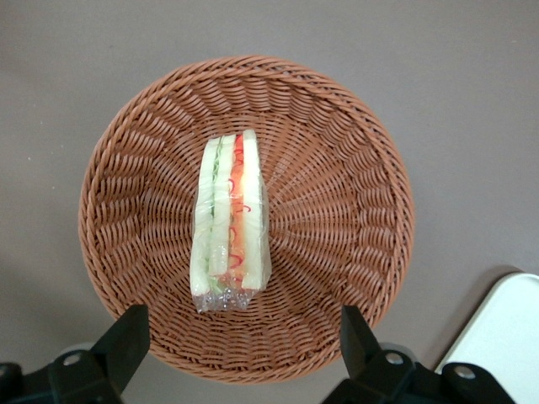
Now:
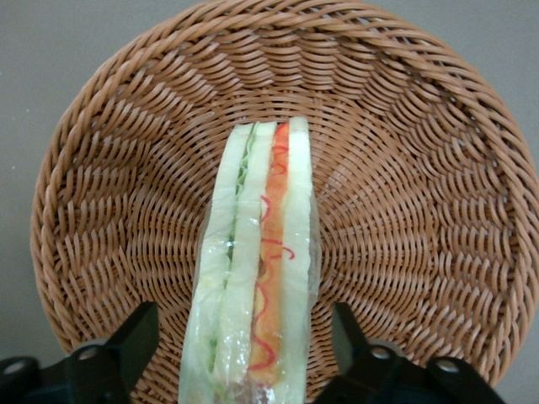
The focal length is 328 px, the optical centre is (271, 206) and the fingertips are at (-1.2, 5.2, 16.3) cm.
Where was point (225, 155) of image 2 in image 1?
[203, 158]
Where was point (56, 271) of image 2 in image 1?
[97, 250]
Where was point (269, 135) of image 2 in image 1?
[231, 143]
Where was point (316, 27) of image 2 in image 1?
[250, 74]
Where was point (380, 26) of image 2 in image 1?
[289, 70]
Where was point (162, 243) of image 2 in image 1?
[166, 227]
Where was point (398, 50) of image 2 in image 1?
[300, 83]
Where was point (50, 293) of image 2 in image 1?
[94, 265]
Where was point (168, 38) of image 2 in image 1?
[160, 90]
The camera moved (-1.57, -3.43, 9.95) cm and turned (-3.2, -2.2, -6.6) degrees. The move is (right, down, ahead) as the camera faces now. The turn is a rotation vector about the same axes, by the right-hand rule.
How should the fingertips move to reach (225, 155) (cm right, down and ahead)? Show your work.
Same point in image 1: (203, 158)
Lens distortion: small
Corrected for the turn = (203, 158) rotated by (3.2, 2.2, 6.6) degrees = (222, 133)
Disparity in y = 133 - 155 = -22 px
Pixels from centre = 133 - 206 = -73 px
Depth = (focal length × move down - pixels from centre × move ahead) / disparity = (328 × (-3.43) - (-73) × 9.95) / (-22) = (-1125.04 - (-726.35)) / (-22) = -398.69 / (-22) = 18.1 cm
Right of the camera = (x - centre x) × depth / focal length = (225 - 271) × 18.1 / 328 = -2.5 cm
Down from the camera = (y - centre y) × depth / focal length = (155 - 206) × 18.1 / 328 = -2.8 cm
From the fingertips = (right, down, depth) - fingertips = (-2.5, -2.8, 18.1) - (-1.2, 5.2, 16.3) = (-1.3, -8.0, 1.8) cm
Between the fingers? no
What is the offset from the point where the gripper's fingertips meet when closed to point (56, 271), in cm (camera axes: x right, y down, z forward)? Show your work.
Same point in image 1: (97, 250)
Lens distortion: small
Corrected for the turn = (97, 250) rotated by (3.2, 2.2, 6.6) degrees = (111, 212)
Disparity in y = 212 - 271 = -59 px
Pixels from centre = 212 - 206 = 6 px
Depth = (focal length × move down - pixels from centre × move ahead) / disparity = (328 × (-3.43) - 6 × 9.95) / (-59) = (-1125.04 - 59.7) / (-59) = -1184.74 / (-59) = 20.1 cm
Right of the camera ≈ -13.3 cm
Down from the camera ≈ 4.1 cm
From the fingertips = (right, down, depth) - fingertips = (-13.3, 4.1, 20.1) - (-1.2, 5.2, 16.3) = (-12.1, -1.1, 3.8) cm
Between the fingers? no
